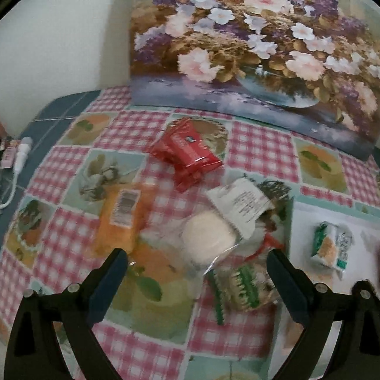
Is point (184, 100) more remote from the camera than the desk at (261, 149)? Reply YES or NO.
YES.

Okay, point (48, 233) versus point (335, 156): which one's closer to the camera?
Point (48, 233).

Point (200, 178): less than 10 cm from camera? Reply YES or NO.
NO.

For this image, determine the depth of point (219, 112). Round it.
Roughly 34 cm.

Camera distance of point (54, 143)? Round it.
Roughly 32 cm.

